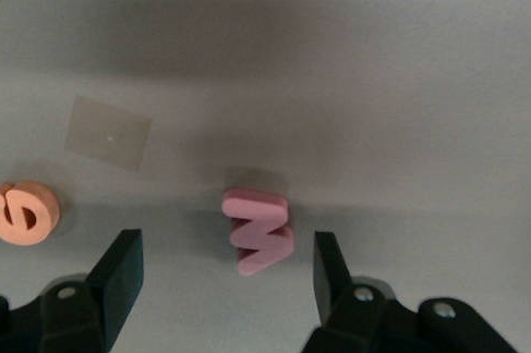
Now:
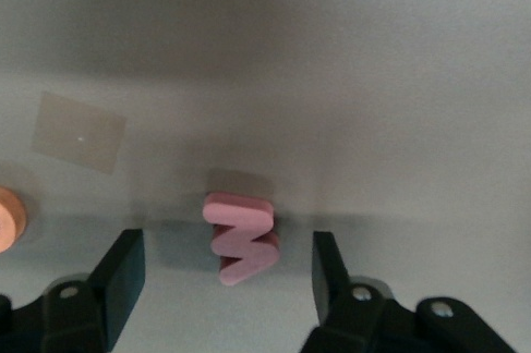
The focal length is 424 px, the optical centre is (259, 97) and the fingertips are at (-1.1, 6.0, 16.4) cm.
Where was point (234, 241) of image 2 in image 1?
[251, 234]
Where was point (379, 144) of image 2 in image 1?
[387, 143]
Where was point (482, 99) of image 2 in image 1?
[484, 101]
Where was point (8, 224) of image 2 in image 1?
[44, 218]
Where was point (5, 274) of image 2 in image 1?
[40, 263]
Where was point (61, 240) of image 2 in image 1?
[91, 232]
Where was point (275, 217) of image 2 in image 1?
[289, 211]
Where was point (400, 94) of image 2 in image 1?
[406, 96]
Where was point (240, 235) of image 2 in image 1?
[257, 229]
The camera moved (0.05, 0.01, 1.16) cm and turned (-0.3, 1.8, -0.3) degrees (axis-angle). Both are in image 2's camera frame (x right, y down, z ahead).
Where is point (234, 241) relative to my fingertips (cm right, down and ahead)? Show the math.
Same point in image 1: (251, 234)
Lens distortion: small
Corrected for the turn = (251, 234) rotated by (0.3, -1.8, 0.3) degrees = (237, 232)
Shift in y = 232 - 241 = -9 px, too small to triangulate
Estimated depth ~ 15.5 cm
Right of the camera = (x - centre x) * depth / focal length = (234 - 259) * 15.5 / 424 = -0.9 cm
Down from the camera = (y - centre y) * depth / focal length = (241 - 97) * 15.5 / 424 = 5.3 cm
From the fingertips = (right, down, depth) - fingertips = (-0.9, 5.3, 15.5) - (-1.1, 6.0, 16.4) = (0.2, -0.7, -0.9) cm
Would closing now pinch that exact spot? yes
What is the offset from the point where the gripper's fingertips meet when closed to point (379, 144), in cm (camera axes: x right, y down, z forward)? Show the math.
Same point in image 1: (387, 143)
Lens distortion: small
Corrected for the turn = (387, 143) rotated by (0.3, -1.8, 0.3) degrees = (372, 141)
Shift in x = 372 - 379 = -7 px, too small to triangulate
Estimated depth ~ 15.0 cm
Right of the camera = (x - centre x) * depth / focal length = (379 - 259) * 15.0 / 424 = 4.2 cm
Down from the camera = (y - centre y) * depth / focal length = (144 - 97) * 15.0 / 424 = 1.7 cm
From the fingertips = (right, down, depth) - fingertips = (4.2, 1.7, 15.0) - (-1.1, 6.0, 16.4) = (5.3, -4.3, -1.4) cm
Would closing now pinch that exact spot? no
